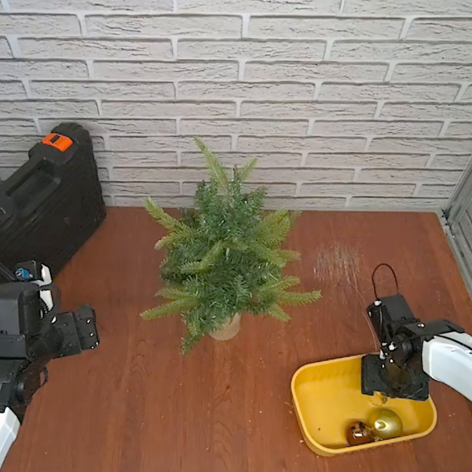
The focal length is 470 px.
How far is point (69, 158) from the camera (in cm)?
96.1
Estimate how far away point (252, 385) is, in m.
0.93
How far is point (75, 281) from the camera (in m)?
1.09
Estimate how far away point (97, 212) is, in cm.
113.9
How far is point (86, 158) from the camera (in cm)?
101.3
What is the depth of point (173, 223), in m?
0.80
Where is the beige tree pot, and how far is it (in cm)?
(231, 327), 96.7 cm
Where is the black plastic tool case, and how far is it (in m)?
(52, 202), 0.955 m
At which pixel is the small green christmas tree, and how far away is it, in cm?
(224, 260), 84.1 cm
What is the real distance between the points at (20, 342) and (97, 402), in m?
0.39
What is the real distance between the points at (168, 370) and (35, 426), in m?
0.27
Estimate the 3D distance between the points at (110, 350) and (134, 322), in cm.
7.7
